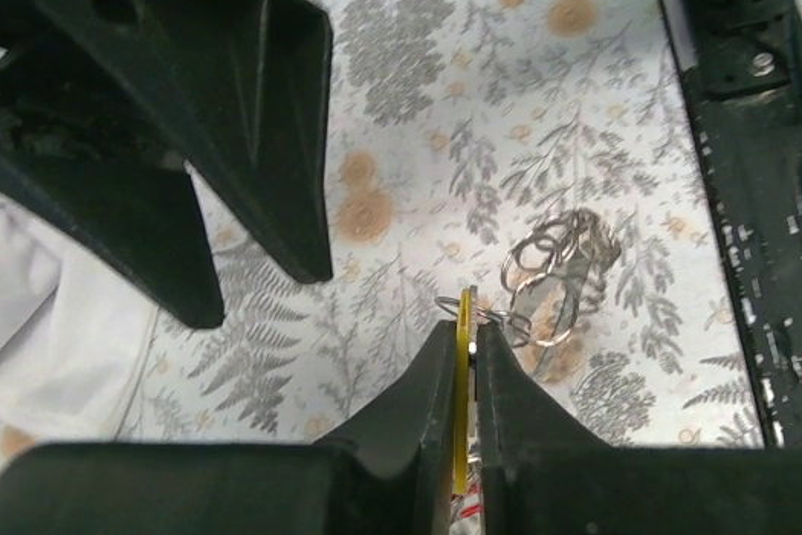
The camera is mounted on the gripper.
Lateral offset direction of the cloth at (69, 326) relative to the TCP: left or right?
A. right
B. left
B
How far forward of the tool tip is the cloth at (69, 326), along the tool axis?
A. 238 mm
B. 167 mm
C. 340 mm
B
